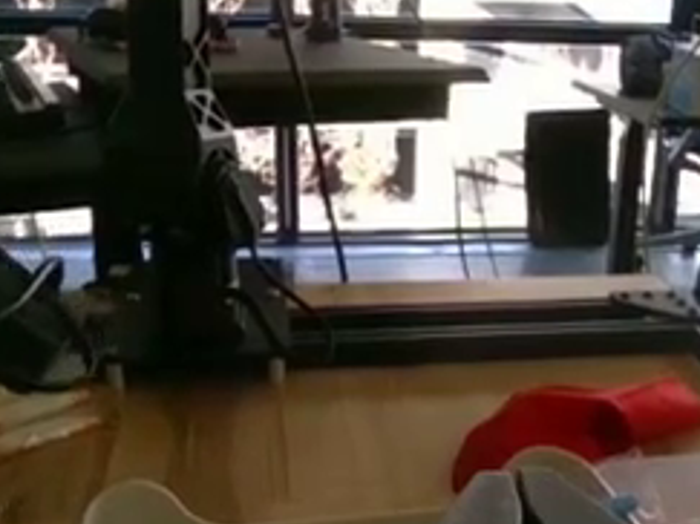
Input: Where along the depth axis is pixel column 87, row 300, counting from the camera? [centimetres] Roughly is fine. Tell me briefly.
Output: In this image, the depth of pixel column 87, row 300 is roughly 72 centimetres.
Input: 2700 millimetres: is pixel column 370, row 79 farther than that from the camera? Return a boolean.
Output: false
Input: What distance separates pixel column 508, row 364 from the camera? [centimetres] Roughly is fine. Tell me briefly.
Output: From the lens, pixel column 508, row 364 is about 67 centimetres away.
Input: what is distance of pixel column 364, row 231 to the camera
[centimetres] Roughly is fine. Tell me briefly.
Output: Seen from the camera, pixel column 364, row 231 lies at a depth of 361 centimetres.
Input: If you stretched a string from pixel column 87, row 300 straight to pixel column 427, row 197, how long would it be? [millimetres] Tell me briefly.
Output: The distance from pixel column 87, row 300 to pixel column 427, row 197 is 2915 millimetres.
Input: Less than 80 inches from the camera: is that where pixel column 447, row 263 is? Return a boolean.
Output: false
